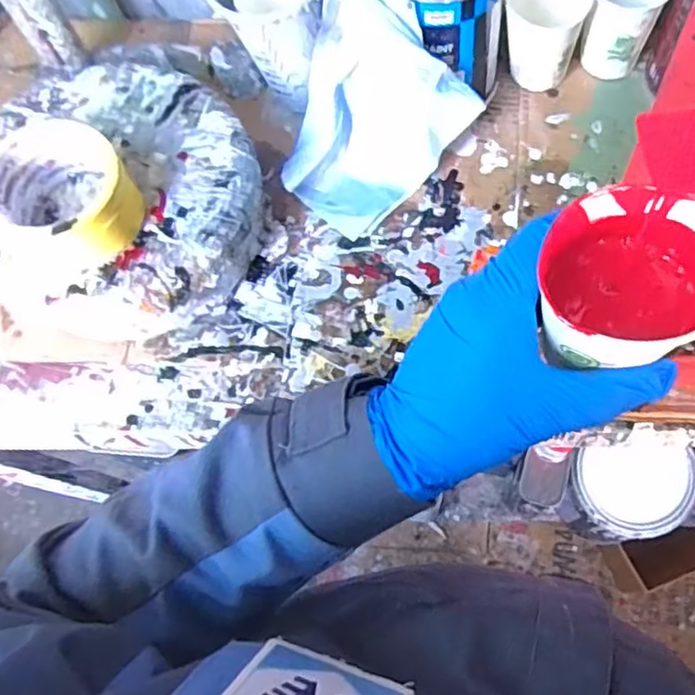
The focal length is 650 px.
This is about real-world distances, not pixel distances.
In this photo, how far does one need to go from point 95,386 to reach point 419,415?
0.38 m

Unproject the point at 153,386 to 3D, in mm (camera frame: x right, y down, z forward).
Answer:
(-151, 36, 562)

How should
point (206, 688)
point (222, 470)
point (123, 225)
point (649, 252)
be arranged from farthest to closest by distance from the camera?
point (123, 225) → point (222, 470) → point (649, 252) → point (206, 688)

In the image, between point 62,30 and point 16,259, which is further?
point 62,30

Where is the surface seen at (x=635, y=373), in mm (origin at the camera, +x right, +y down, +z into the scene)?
(124, 12, 262)

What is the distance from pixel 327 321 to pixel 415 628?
0.971 ft

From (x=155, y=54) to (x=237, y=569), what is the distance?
0.52 metres

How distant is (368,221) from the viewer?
1.881 feet

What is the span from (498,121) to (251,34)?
0.720 feet

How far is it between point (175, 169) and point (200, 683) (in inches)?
15.82

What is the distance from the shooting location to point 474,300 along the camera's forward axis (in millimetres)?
268

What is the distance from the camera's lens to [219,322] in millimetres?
563

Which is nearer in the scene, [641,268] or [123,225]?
[641,268]

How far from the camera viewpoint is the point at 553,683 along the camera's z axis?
277mm

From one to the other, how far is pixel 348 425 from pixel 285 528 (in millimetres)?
54

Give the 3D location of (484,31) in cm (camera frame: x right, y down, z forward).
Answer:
(11.5, -25.3, 53.4)

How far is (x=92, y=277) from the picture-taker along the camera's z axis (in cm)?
52.0

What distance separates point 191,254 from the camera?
513 millimetres

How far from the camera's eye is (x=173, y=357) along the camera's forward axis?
560 millimetres

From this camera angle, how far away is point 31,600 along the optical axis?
1.035 feet

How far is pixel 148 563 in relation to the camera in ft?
1.00

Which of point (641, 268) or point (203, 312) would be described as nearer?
point (641, 268)

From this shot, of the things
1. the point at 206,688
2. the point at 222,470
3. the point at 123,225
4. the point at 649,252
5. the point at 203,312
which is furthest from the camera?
the point at 203,312
